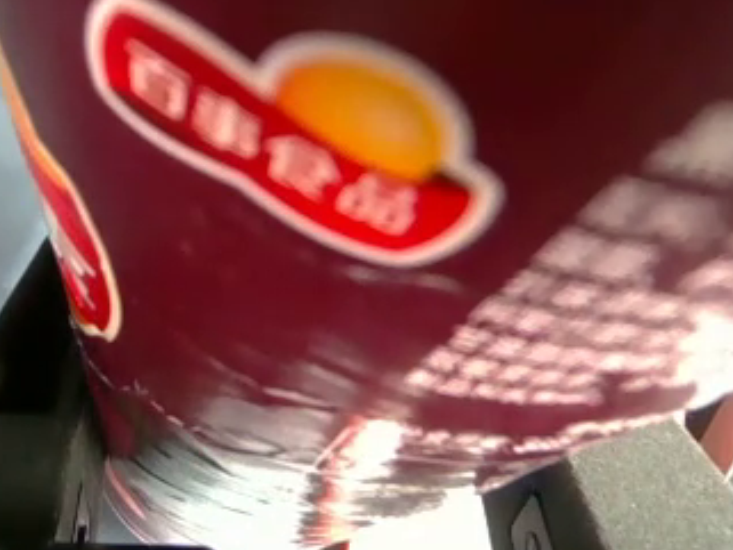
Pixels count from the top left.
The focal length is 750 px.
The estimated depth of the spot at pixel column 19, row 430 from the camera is 7.3 centimetres.
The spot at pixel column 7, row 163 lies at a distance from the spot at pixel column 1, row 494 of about 19.5 centimetres.
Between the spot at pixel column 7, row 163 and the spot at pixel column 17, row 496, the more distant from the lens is the spot at pixel column 7, row 163.
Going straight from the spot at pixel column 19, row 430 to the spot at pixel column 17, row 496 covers 0.8 centimetres.
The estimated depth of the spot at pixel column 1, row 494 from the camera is 6.8 centimetres.
